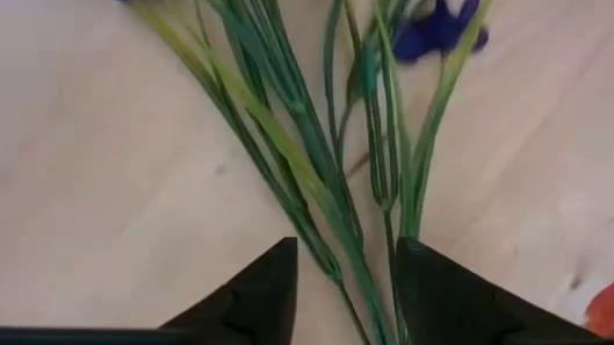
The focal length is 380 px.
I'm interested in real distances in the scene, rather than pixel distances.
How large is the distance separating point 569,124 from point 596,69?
24 millimetres

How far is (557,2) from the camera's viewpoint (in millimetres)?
144

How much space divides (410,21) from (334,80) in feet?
0.116

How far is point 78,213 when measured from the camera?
0.127m

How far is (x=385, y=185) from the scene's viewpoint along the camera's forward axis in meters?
0.130

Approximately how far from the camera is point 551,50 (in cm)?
14.3

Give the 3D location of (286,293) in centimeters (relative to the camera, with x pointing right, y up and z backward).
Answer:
(-0.5, -2.7, -8.2)

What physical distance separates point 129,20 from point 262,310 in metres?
0.118

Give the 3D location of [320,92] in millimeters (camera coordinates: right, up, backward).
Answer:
(5, 28, -135)

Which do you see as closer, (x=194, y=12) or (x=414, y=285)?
(x=414, y=285)

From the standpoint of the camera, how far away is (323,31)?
137 mm

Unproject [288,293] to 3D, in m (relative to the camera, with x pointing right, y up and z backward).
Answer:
(-0.004, -0.028, -0.086)

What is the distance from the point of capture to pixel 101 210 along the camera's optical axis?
128 millimetres

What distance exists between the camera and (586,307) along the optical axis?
136mm

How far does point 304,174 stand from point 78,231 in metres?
0.081

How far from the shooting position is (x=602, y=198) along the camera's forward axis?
139mm

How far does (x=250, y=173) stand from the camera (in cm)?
13.2

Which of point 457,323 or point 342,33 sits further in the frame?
point 342,33

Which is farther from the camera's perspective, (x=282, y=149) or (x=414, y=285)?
(x=282, y=149)

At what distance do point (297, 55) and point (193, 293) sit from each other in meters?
0.092

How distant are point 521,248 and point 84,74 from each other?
168 millimetres
